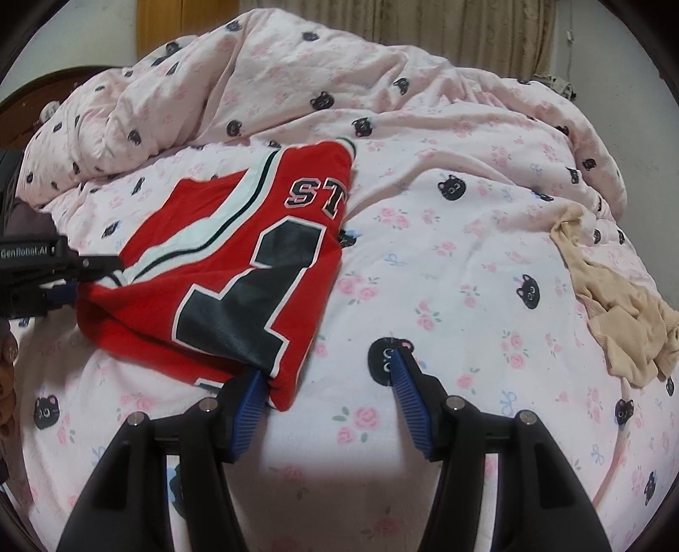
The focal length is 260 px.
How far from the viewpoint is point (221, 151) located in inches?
11.75

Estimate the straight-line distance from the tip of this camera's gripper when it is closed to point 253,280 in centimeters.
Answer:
5.9

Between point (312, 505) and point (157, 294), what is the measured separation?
130 mm

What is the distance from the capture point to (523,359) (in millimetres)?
135

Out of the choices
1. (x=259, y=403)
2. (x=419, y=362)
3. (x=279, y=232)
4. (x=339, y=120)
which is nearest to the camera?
(x=259, y=403)

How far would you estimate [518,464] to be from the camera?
0.05 meters

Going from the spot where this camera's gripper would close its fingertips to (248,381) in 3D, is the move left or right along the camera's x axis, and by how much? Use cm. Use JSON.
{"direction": "left", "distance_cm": 3.5}

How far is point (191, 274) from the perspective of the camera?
0.439ft

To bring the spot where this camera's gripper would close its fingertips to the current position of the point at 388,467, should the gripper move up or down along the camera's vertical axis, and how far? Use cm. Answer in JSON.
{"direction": "down", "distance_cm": 4.0}

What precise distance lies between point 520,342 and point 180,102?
527 millimetres

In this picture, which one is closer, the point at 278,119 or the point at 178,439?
the point at 178,439

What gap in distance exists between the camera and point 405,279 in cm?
17.6

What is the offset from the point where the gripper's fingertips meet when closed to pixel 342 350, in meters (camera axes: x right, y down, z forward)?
(0.004, -0.003, 0.007)

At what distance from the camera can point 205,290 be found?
0.13 meters

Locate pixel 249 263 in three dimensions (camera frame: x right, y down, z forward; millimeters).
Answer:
(-52, -14, 158)

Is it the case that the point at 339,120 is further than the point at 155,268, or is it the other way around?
the point at 339,120

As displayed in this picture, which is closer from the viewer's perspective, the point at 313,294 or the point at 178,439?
the point at 178,439

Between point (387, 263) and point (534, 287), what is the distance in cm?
13.4

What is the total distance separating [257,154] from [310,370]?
25.8 centimetres

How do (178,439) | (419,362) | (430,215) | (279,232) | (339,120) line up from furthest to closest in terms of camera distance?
(339,120) > (430,215) > (279,232) > (419,362) > (178,439)

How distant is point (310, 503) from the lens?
78 mm

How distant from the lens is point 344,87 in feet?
0.95

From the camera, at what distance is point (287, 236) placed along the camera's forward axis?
169mm

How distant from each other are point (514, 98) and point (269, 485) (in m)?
0.54

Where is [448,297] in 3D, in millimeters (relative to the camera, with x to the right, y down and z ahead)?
(80, 7, 170)

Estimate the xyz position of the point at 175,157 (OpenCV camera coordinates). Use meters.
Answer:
(-0.241, -0.197, 0.313)

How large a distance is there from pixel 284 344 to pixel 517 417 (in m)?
0.10
